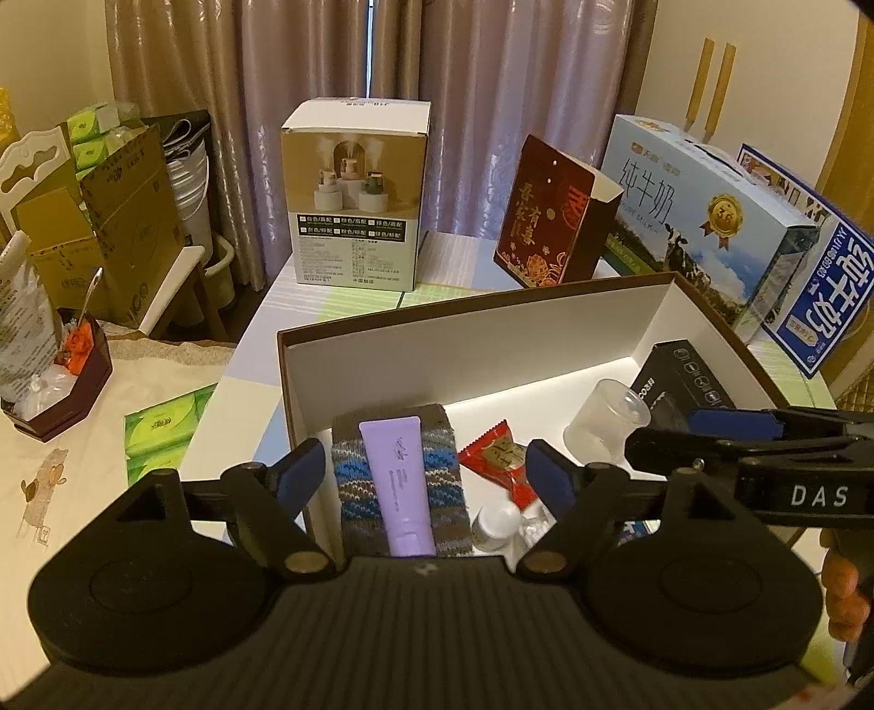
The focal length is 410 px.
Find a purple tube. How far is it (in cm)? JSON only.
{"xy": [396, 481], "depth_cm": 25.8}
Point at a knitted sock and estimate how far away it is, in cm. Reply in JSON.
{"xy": [350, 492], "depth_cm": 26.2}
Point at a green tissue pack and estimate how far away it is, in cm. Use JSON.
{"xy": [159, 437], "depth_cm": 47.6}
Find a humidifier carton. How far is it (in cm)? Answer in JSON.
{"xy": [355, 202], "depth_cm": 36.3}
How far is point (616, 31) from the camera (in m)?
0.831
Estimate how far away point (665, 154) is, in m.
0.373
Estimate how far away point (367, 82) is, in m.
1.025
